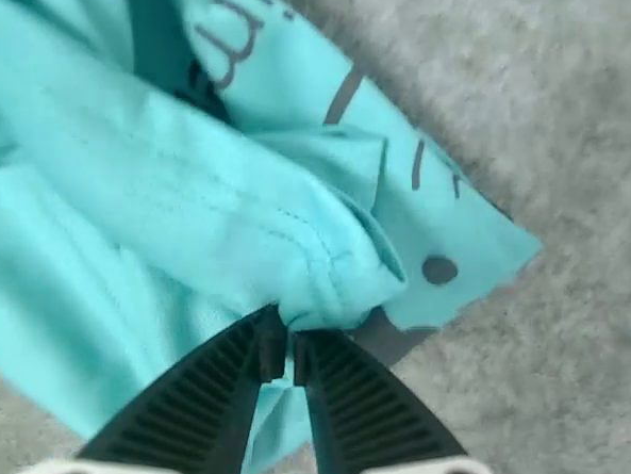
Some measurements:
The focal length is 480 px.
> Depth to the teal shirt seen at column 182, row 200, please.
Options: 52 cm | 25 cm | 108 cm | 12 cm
12 cm
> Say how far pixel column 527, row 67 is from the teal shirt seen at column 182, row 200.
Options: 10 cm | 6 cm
10 cm
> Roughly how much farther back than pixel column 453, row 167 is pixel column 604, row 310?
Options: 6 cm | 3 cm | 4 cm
3 cm
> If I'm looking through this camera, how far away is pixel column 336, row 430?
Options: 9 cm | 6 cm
9 cm
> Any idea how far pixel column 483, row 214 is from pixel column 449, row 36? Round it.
5 cm.
